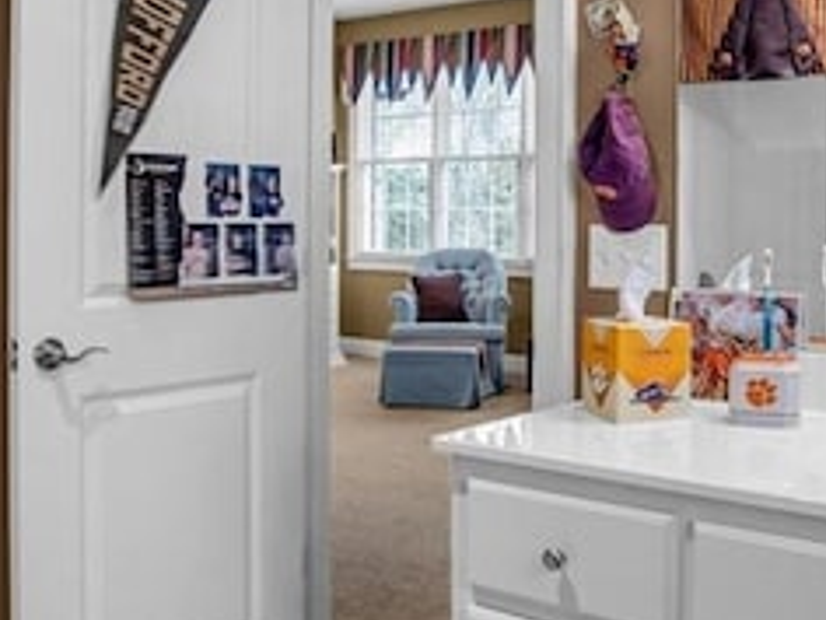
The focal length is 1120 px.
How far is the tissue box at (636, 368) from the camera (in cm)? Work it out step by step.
Edge pixels: (580, 368), (691, 368)
Real size ≈ 18.9 cm
Size in pixels = 691 − 580 = 111 px
Depth = focal length × real size ÷ size in pixels = 1120 × 18.9 ÷ 111 = 190.7 cm
